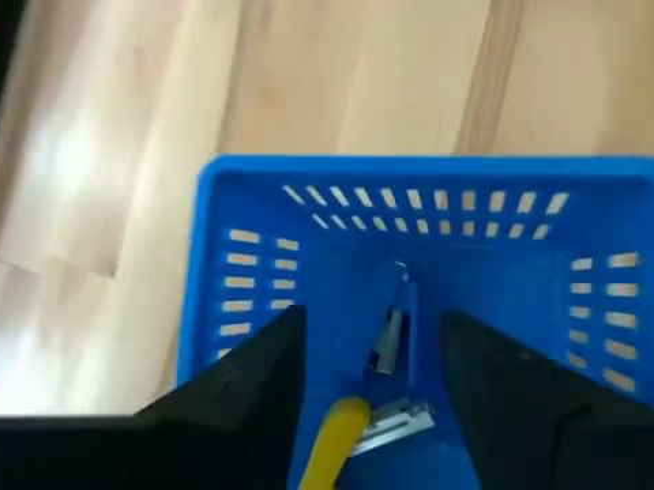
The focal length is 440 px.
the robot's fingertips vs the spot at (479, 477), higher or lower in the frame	higher
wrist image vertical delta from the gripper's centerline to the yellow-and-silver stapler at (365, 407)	5 centimeters down
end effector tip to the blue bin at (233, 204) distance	5 centimeters
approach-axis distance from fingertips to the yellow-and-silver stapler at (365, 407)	3 centimeters
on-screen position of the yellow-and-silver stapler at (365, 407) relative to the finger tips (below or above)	below
